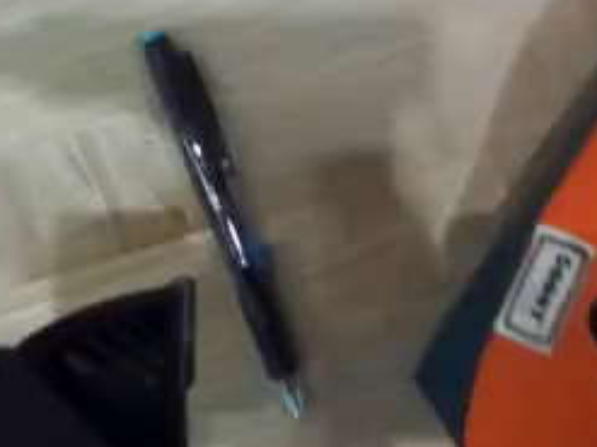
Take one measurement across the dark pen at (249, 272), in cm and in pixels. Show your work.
Physical size: about 14.7 cm
Edges: (159, 33), (303, 413)
Apparent size = sqrt((303 - 159)^2 + (413 - 33)^2) = 406 px
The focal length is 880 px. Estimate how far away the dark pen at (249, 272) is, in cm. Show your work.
Distance = focal length * physical size / apparent size = 880 * 14.7 / 406 = 31.9 cm
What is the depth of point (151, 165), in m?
0.314
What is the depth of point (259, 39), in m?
0.312
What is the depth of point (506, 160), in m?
0.322
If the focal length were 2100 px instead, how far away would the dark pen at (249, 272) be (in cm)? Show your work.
Distance = focal length * physical size / apparent size = 2100 * 14.7 / 406 = 76.0 cm
